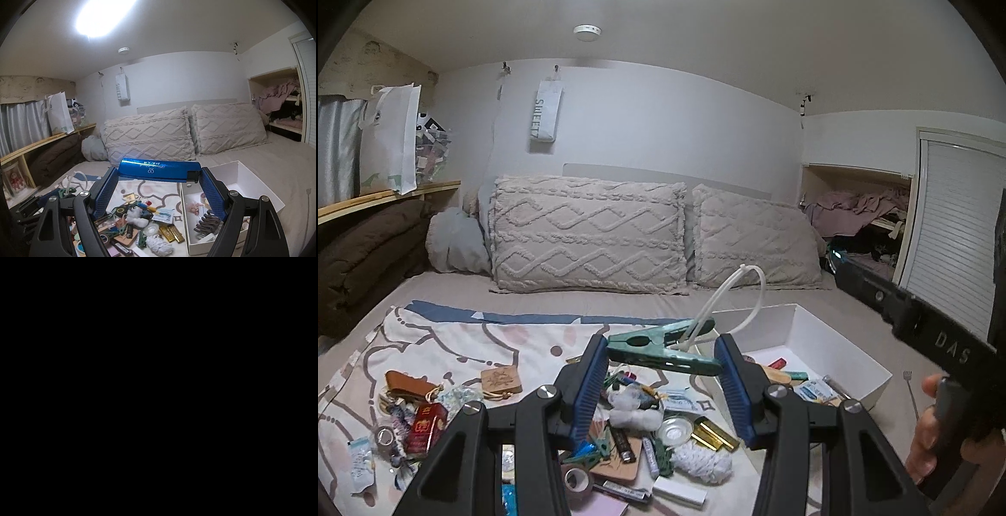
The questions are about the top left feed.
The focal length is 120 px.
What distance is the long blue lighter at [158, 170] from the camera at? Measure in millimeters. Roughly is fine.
roughly 110 millimetres

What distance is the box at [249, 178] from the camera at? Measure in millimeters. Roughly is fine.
roughly 336 millimetres

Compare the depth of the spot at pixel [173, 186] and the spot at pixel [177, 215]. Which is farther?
the spot at pixel [173, 186]

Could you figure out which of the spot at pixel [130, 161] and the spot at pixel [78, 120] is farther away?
the spot at pixel [78, 120]

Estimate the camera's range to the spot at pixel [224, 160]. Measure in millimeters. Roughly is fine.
roughly 697 millimetres

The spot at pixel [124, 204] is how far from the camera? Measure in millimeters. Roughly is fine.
roughly 422 millimetres

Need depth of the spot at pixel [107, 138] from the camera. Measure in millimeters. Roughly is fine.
roughly 890 millimetres

